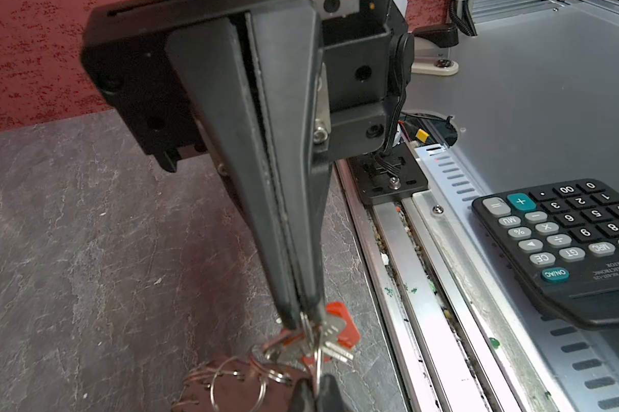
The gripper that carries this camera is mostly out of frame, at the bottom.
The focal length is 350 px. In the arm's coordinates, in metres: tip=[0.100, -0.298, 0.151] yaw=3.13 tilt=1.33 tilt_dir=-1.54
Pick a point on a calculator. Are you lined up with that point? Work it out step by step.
Calculator: pixel (598, 245)
Spot straight below the gripper: below the picture
Gap right in the picture ≈ 0.192 m
Gap up in the picture ≈ 0.130 m
Picture right, in the arm's axes = (cos(yaw), sin(yaw)) = (cos(3.13), sin(3.13)) = (-1.000, 0.012)
Picture up, in the arm's axes = (-sin(yaw), cos(yaw)) = (-0.012, -1.000)
Move = gap right * picture right + gap up * picture up = 0.192 * (-1.000, 0.012) + 0.130 * (-0.012, -1.000) = (-0.194, -0.128) m
Goal = tip + move = (0.100, -0.298) + (-0.194, -0.128) = (-0.094, -0.426) m
Distance to move = sqrt((-0.194)^2 + (-0.128)^2) = 0.232 m
Lined up (within 0.02 m)? 0.232 >= 0.02, so no
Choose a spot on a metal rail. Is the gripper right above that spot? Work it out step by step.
Metal rail: pixel (422, 319)
Spot straight below the gripper: below the picture
Gap right in the picture ≈ 0.062 m
Gap up in the picture ≈ 0.104 m
Picture right, in the arm's axes = (cos(yaw), sin(yaw)) = (cos(3.13), sin(3.13)) = (-1.000, 0.012)
Picture up, in the arm's axes = (-sin(yaw), cos(yaw)) = (-0.012, -1.000)
Move = gap right * picture right + gap up * picture up = 0.062 * (-1.000, 0.012) + 0.104 * (-0.012, -1.000) = (-0.063, -0.103) m
Goal = tip + move = (0.100, -0.298) + (-0.063, -0.103) = (0.037, -0.401) m
Distance to move = sqrt((-0.063)^2 + (-0.103)^2) = 0.121 m
Lined up (within 0.02 m)? 0.121 >= 0.02, so no
